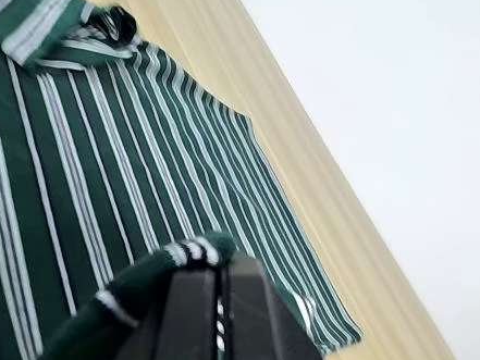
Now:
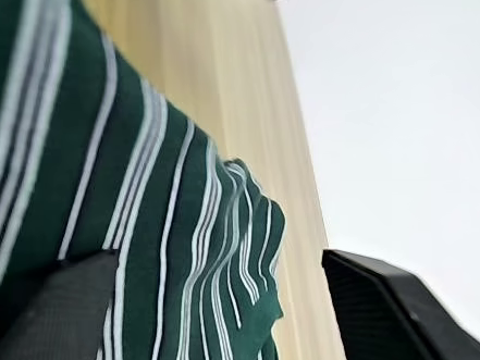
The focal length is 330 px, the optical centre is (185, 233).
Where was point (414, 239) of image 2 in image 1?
[368, 74]
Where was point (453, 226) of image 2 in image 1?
[394, 50]
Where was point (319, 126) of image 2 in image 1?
[267, 19]
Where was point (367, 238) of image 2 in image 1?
[333, 91]
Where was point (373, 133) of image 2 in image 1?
[310, 4]
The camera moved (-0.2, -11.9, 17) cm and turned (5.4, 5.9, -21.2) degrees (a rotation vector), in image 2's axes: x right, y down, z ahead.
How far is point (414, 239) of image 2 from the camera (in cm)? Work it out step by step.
Match in image 1: (368, 74)
Lens distortion: small
With the camera's turn undone = (368, 74) rotated by (-5.4, -5.9, 21.2) degrees = (357, 181)
Shift in y = 181 - 239 = -58 px
Pixels from centre = 181 - 233 = -52 px
Depth = (focal length · move down - pixels from centre · move ahead) / shift = (330 · (-11.9) - (-52) · 17) / (-58) = (-3927 - (-884)) / (-58) = -3043 / (-58) = 52.5 cm
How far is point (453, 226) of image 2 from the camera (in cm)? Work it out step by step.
Match in image 1: (394, 50)
Lens distortion: small
With the camera's turn undone = (394, 50) rotated by (-5.4, -5.9, 21.2) degrees = (384, 170)
Shift in x = 384 - 453 = -69 px
Pixels from centre = 384 - 185 = 199 px
Depth = (focal length · move right - pixels from centre · move ahead) / shift = (330 · (-0.2) - 199 · 17) / (-69) = (-66 - 3383) / (-69) = -3449 / (-69) = 50.0 cm
